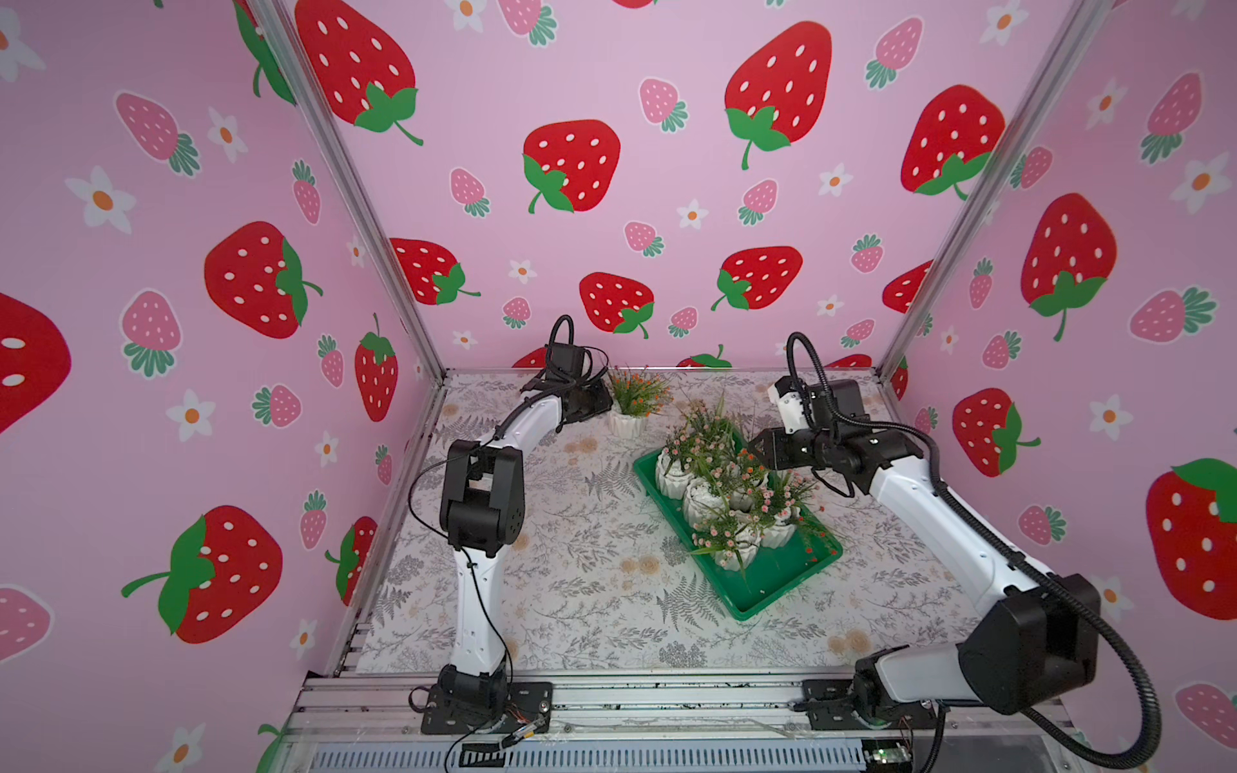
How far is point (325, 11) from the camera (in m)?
0.70
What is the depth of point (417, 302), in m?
1.10
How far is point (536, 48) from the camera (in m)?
0.74
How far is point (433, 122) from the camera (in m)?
0.82
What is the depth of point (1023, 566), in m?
0.45
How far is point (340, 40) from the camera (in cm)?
72.7
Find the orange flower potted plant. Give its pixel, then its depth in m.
(754, 470), 0.864 m
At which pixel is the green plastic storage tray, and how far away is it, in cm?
(777, 572), 89.4 cm
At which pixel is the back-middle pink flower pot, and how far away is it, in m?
(705, 436), 0.929 m
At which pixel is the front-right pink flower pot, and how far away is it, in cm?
(779, 533), 88.1 cm
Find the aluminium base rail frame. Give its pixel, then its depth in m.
(333, 721), 0.748 m
